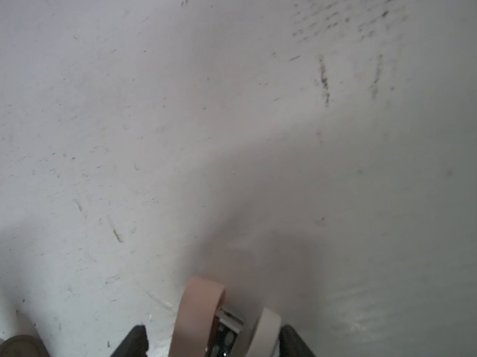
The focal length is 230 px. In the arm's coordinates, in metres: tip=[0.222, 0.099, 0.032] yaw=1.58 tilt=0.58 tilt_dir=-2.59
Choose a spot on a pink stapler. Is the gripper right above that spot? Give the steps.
Pink stapler: pixel (186, 341)
Spot straight below the gripper: (209, 336)
Offset right in the image ≈ -0.009 m
Offset up in the image ≈ -0.001 m
Image right, in the arm's axes = (cos(yaw), sin(yaw)) = (cos(1.58), sin(1.58)) = (-0.009, 1.000)
Image up, in the arm's axes = (-sin(yaw), cos(yaw)) = (-1.000, -0.009)
Move = offset right × image right + offset up × image up = -0.009 × (-0.009, 1.000) + (-0.001) × (-1.000, -0.009) = (0.001, -0.009) m
Goal = tip + move = (0.222, 0.099) + (0.001, -0.009) = (0.223, 0.090) m
Length of the move = √(0.001² + (-0.009)²) = 0.009 m
Lined up (within 0.02 m)? 0.009 < 0.02, so yes
